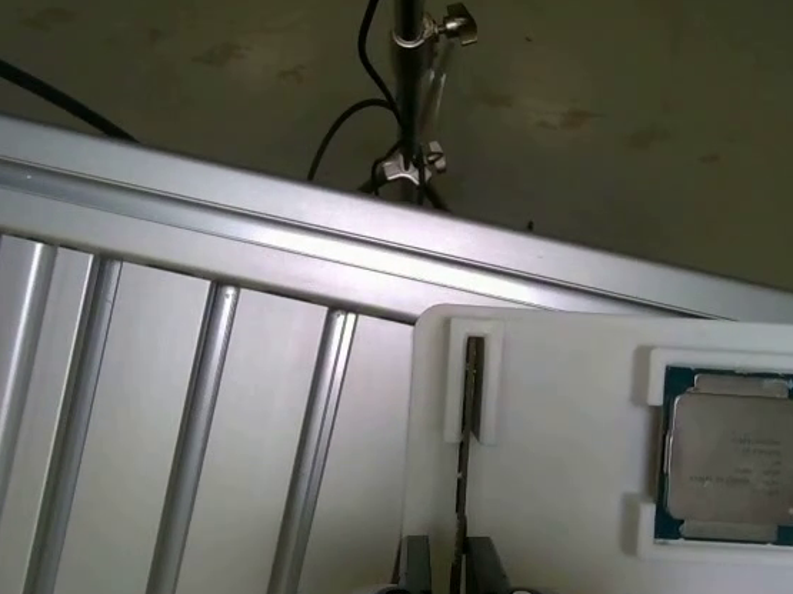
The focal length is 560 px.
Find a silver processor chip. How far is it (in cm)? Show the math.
Position in the image: (740, 439)
Edges: (733, 538), (743, 379)
Size in the image = sqrt((743 - 733)**2 + (538 - 379)**2) = 159 px
True size ~ 4.8 cm
Distance from the camera = focal length * true size / size in the image = 560 * 4.8 / 159 = 16.9 cm
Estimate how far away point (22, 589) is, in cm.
18.3
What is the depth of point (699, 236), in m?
1.036
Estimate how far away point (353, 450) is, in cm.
18.5
